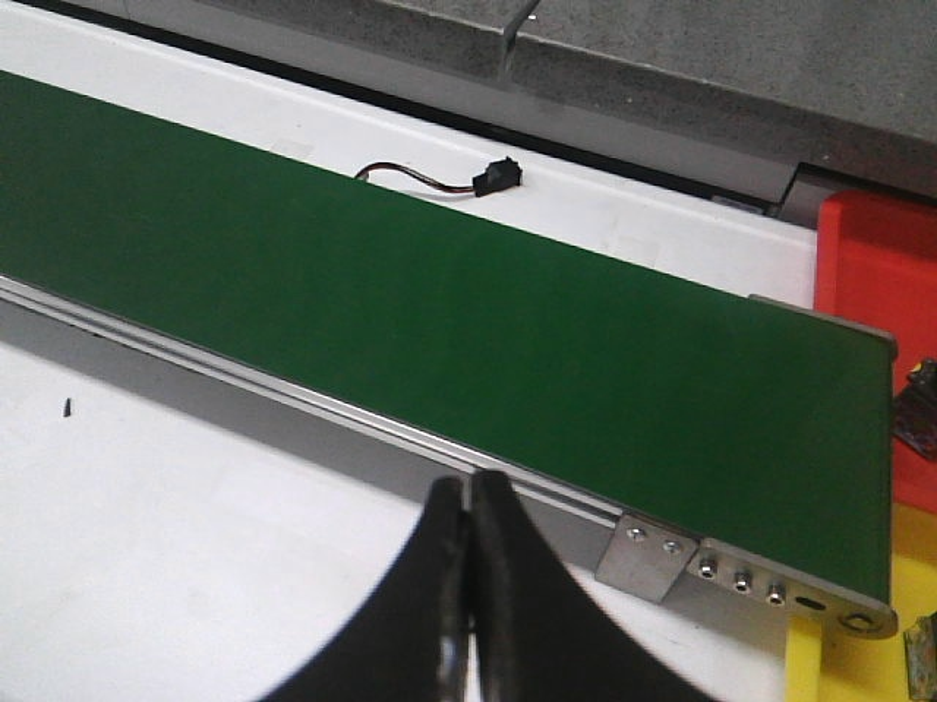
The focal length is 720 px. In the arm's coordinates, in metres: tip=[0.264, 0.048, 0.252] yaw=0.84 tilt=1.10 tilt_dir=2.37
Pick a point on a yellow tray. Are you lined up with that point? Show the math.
Yellow tray: pixel (835, 666)
Where the gripper would land if it went straight down: below the picture
Error right in the picture ≈ 0.184 m
Error up in the picture ≈ 0.057 m
Picture right, in the arm's axes = (cos(yaw), sin(yaw)) = (cos(0.84), sin(0.84)) = (0.667, 0.745)
Picture up, in the arm's axes = (-sin(yaw), cos(yaw)) = (-0.745, 0.667)
Move = error right × picture right + error up × picture up = 0.184 × (0.667, 0.745) + 0.057 × (-0.745, 0.667) = (0.080, 0.175) m
Goal = tip + move = (0.264, 0.048) + (0.080, 0.175) = (0.344, 0.223) m
Length of the move = √(0.080² + 0.175²) = 0.192 m
Lined up (within 0.02 m)? 0.192 ≥ 0.02, so no
